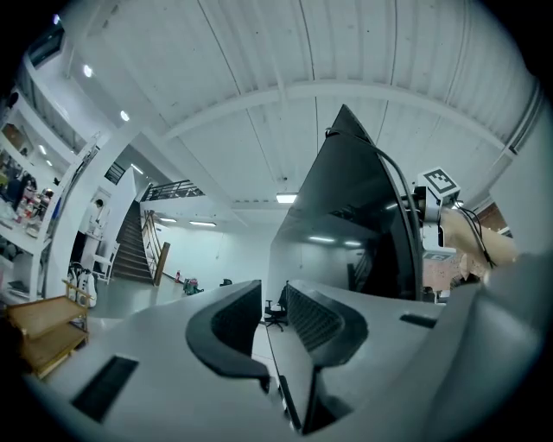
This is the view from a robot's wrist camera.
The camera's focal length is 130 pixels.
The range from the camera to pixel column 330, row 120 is 44.6 in.
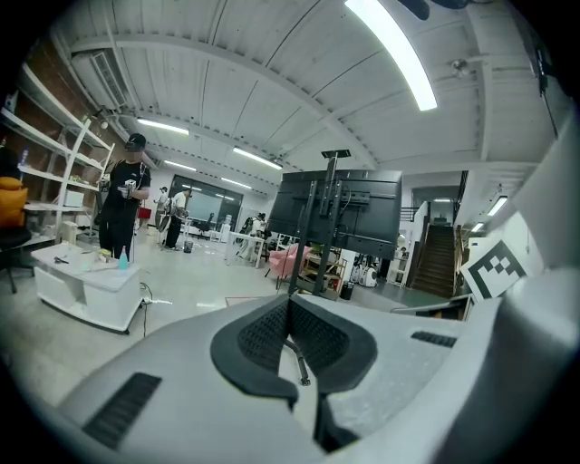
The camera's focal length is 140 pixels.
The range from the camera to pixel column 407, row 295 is 87.2 in.
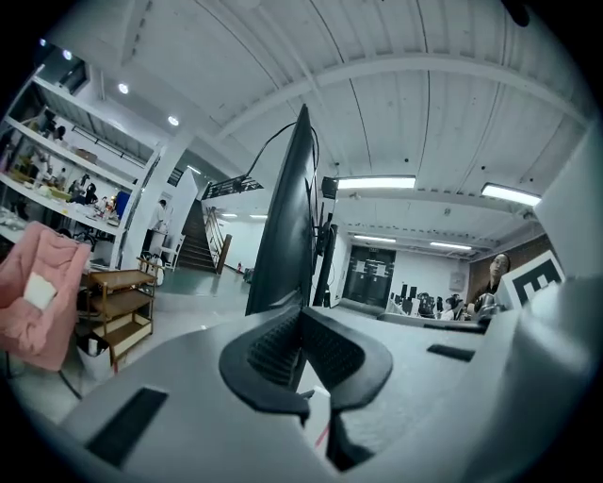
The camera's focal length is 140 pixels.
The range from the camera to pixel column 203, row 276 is 127.6 in.
